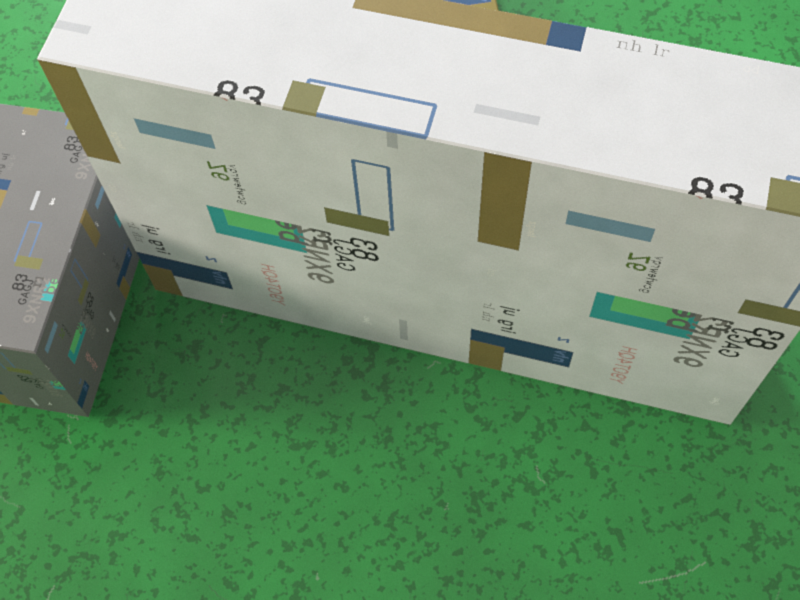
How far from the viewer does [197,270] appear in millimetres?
520

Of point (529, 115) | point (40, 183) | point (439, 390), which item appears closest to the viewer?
point (529, 115)

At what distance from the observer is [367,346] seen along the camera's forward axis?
0.540 m

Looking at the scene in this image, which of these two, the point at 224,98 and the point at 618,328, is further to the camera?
the point at 618,328

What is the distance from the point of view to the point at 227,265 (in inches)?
19.90

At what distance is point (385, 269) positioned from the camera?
18.34 inches

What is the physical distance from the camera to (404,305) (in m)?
0.493

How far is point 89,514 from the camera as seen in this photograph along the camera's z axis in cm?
50.6

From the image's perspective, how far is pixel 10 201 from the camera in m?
0.489

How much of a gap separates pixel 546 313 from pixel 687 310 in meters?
0.062

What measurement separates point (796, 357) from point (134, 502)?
0.325 meters

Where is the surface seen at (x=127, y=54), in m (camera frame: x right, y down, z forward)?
(-0.097, -0.088, 0.388)

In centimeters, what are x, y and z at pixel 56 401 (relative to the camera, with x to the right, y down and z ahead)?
(-16.2, 4.8, 51.3)

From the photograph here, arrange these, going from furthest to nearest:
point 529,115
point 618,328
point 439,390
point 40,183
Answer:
1. point 439,390
2. point 40,183
3. point 618,328
4. point 529,115

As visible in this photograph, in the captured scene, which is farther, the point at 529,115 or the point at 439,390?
the point at 439,390

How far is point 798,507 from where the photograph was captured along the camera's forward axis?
49.8 centimetres

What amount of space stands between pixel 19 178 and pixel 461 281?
0.681 ft

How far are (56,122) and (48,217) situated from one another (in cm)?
5.1

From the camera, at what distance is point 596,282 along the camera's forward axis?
0.427 metres

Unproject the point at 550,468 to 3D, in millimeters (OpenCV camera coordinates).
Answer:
(71, 79, 510)

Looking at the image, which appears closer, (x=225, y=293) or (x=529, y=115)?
(x=529, y=115)

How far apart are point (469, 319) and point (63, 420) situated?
0.204 metres

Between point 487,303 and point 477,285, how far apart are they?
0.016 metres
